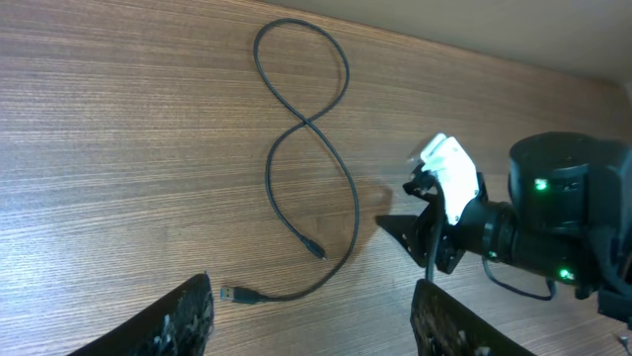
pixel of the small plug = (x=316, y=250)
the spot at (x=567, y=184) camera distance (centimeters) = 22.1
